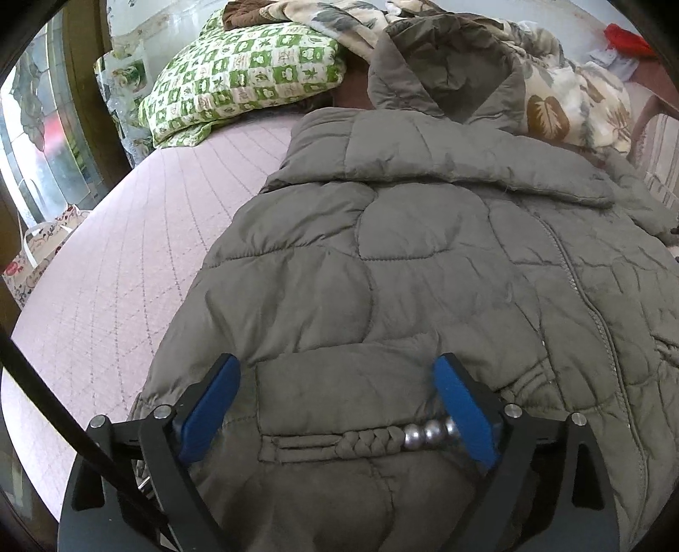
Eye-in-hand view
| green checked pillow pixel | 247,81 |
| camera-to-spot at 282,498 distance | 68 millimeters |
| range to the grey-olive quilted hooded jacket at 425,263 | 137 millimeters |
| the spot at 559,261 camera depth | 134 millimeters |
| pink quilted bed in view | Yes |
